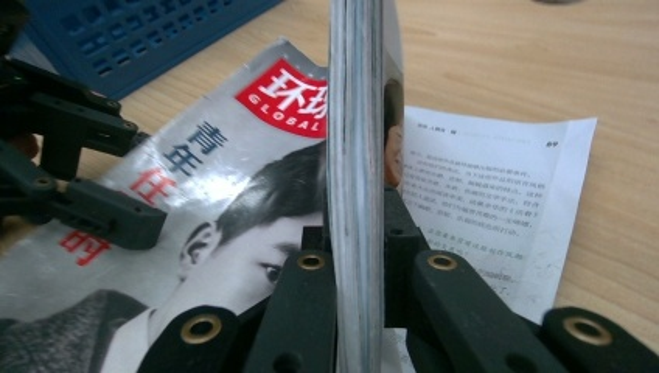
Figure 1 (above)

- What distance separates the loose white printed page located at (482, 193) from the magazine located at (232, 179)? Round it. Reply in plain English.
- The loose white printed page located at (482, 193) and the magazine located at (232, 179) sit about 13 centimetres from each other.
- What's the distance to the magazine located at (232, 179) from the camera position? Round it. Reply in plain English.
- The camera is separated from the magazine located at (232, 179) by 19 centimetres.
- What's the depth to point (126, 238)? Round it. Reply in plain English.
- Point (126, 238) is at a depth of 16 centimetres.
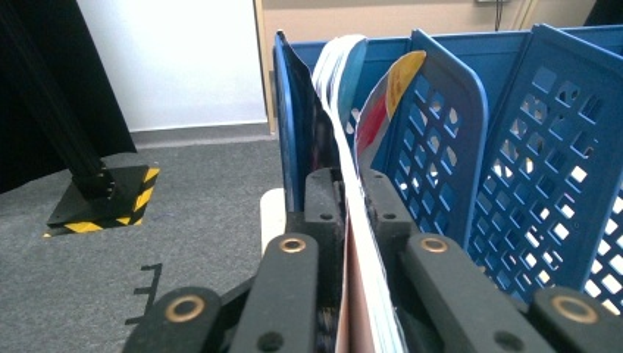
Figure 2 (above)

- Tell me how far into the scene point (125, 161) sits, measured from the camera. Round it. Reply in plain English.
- From the viewpoint of this photo, point (125, 161) is 148 centimetres away.
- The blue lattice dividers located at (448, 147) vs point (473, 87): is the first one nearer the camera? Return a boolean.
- False
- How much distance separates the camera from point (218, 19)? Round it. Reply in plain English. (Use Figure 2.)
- The estimated depth of point (218, 19) from the camera is 127 centimetres.
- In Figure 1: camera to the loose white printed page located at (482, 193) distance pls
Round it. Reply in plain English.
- The camera sees the loose white printed page located at (482, 193) at a depth of 17 centimetres.
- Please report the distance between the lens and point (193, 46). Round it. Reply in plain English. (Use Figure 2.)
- The distance between the lens and point (193, 46) is 132 centimetres.
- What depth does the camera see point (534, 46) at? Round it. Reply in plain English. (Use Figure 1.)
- From where the picture was taken, point (534, 46) is about 24 centimetres away.
